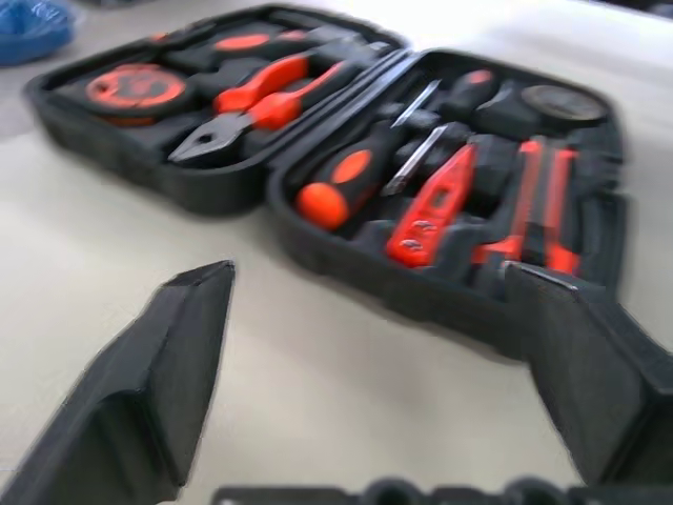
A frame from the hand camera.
depth at the spot at pixel x=493, y=95: 0.29 m
the spot at pixel x=590, y=234 depth (from camera): 0.18 m
the spot at pixel x=229, y=194 ↔ the spot at pixel x=590, y=234 distance: 0.16 m
the spot at pixel x=493, y=95 ↔ the spot at pixel x=161, y=195 distance: 0.23 m
the spot at pixel x=463, y=180 to the spot at pixel x=436, y=147 dist: 0.04 m
the spot at pixel x=436, y=147 depth from viewpoint: 0.22 m
camera-to-spot at pixel x=161, y=195 distance: 0.20 m
distance camera to the spot at pixel x=463, y=180: 0.20 m
